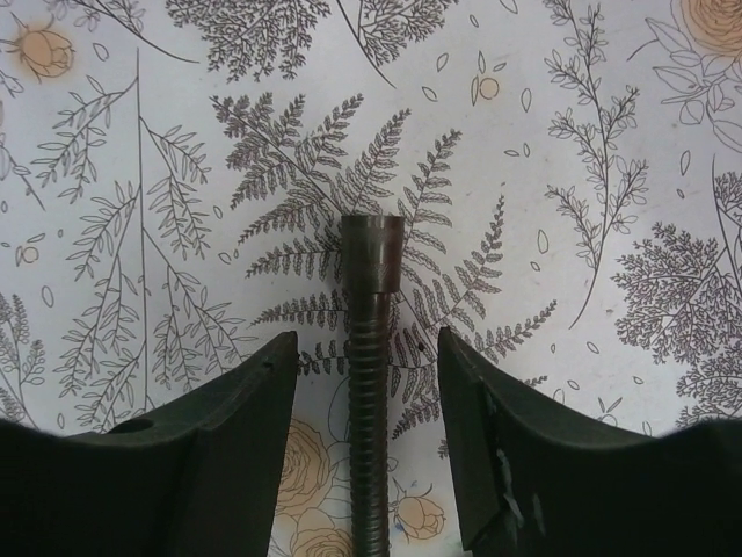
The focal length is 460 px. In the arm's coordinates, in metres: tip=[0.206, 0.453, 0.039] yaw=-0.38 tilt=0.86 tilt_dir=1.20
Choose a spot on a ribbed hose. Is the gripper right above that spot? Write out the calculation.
Ribbed hose: at (369, 310)
Spot straight below the gripper: (367, 340)
Offset right in the picture ≈ 0.000 m
Offset up in the picture ≈ 0.010 m
Picture right, in the arm's axes = (cos(yaw), sin(yaw)) = (cos(-0.38), sin(-0.38)) = (0.929, -0.371)
Picture up, in the arm's axes = (-sin(yaw), cos(yaw)) = (0.371, 0.929)
Move = offset right × picture right + offset up × picture up = 0.000 × (0.929, -0.371) + 0.010 × (0.371, 0.929) = (0.004, 0.009) m
New position = tip + move = (0.206, 0.453) + (0.004, 0.009) = (0.210, 0.462) m
Length of the move = √(0.004² + 0.009²) = 0.010 m
Lined up (within 0.02 m)? 0.010 < 0.02, so yes
